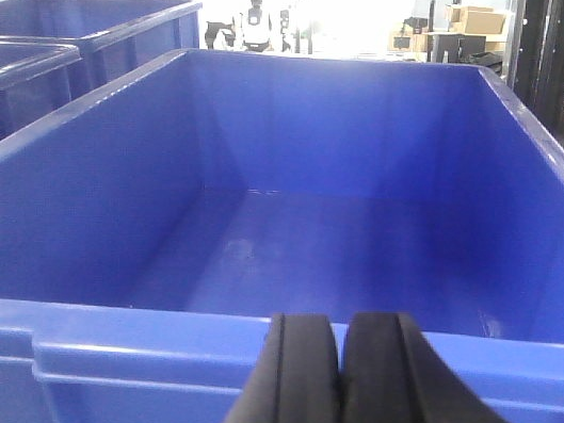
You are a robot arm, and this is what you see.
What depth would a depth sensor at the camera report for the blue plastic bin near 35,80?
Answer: 0.535 m
